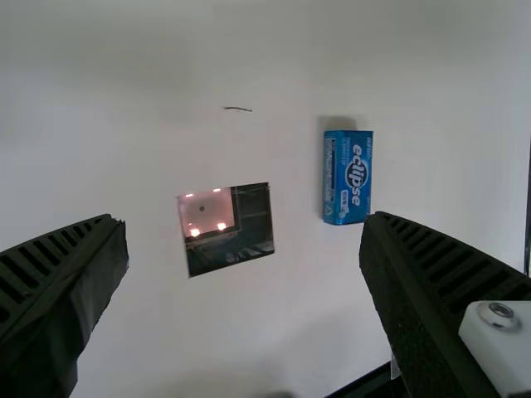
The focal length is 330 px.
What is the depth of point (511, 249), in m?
0.43
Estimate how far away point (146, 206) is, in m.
0.21
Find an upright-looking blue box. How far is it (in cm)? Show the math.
Pixel: (347, 165)
Endpoints: (345, 223), (348, 131)
Apparent size = sqrt((348 - 345)^2 + (223 - 131)^2) = 92 px
Real size: about 7.5 cm
Distance from the camera = focal length * real size / apparent size = 330 * 7.5 / 92 = 26.9 cm
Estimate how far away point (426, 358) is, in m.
0.07
